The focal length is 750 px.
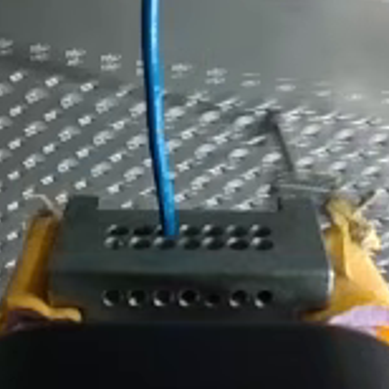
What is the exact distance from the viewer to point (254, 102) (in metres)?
0.435

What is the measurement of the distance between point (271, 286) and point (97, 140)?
13.41 inches

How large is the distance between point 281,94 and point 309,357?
36.0 cm

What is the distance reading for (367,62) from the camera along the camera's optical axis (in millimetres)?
426

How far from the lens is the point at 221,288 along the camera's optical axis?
0.114m

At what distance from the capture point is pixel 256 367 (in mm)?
82

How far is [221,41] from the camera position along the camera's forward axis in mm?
422

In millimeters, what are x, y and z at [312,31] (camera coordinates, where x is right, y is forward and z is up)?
(65, 420, 90)

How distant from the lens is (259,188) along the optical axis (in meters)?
0.455

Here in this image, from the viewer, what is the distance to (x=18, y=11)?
0.416 metres

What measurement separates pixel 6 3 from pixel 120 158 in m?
0.107

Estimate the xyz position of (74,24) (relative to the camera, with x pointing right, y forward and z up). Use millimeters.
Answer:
(-66, 418, 94)

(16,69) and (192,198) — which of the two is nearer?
(16,69)

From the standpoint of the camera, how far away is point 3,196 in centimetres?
45.7

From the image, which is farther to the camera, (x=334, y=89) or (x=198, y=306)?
(x=334, y=89)

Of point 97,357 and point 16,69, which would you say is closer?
point 97,357

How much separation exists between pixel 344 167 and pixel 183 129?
0.099 meters
